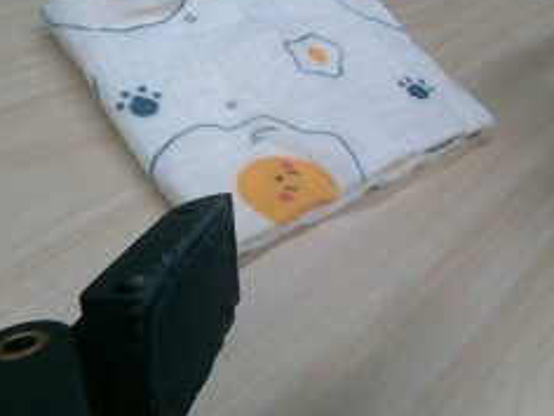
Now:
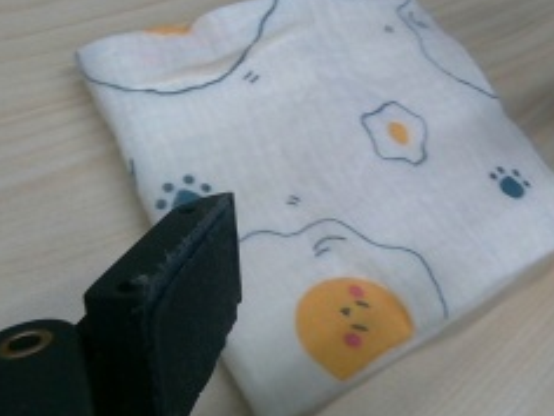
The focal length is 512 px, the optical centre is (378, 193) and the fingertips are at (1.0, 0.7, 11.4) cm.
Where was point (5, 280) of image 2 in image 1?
out of view
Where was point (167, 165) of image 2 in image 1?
[123, 79]
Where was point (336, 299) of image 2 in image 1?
[271, 170]
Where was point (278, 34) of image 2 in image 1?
out of view
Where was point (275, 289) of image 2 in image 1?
[220, 164]
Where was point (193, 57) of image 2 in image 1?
[140, 4]
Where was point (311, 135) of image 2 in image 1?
[242, 57]
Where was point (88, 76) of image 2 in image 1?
[52, 22]
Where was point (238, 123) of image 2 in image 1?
[181, 50]
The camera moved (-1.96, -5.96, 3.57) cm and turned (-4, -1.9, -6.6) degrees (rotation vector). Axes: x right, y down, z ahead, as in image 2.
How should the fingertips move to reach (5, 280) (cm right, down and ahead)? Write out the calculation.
Same point in image 1: out of view, so can't triangulate
Estimated depth: about 14.2 cm
Right of the camera: about -10.5 cm
Down from the camera: about 2.5 cm
From the fingertips = (right, down, depth) - fingertips = (-10.5, 2.5, 14.2) - (1.0, 0.7, 11.4) = (-11.5, 1.8, 2.8) cm
Between the fingers? no
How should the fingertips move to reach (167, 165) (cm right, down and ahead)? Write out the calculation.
Same point in image 1: (123, 79)
Lens distortion: small
With the camera's turn undone = (123, 79) rotated by (4, 1.9, 6.6) degrees = (156, 15)
Shift in y = 15 - 165 = -150 px
Pixels from centre = 15 - 193 = -178 px
Depth = (focal length * move down - pixels from centre * move ahead) / shift = (512 * (-5.96) - (-178) * 3.57) / (-150) = (-3051.52 - (-635.46)) / (-150) = -2416.06 / (-150) = 16.1 cm
Right of the camera = (x - centre x) * depth / focal length = (167 - 378) * 16.1 / 512 = -6.6 cm
Down from the camera = (y - centre y) * depth / focal length = (165 - 193) * 16.1 / 512 = -0.9 cm
From the fingertips = (right, down, depth) - fingertips = (-6.6, -0.9, 16.1) - (1.0, 0.7, 11.4) = (-7.6, -1.6, 4.7) cm
Between the fingers? no
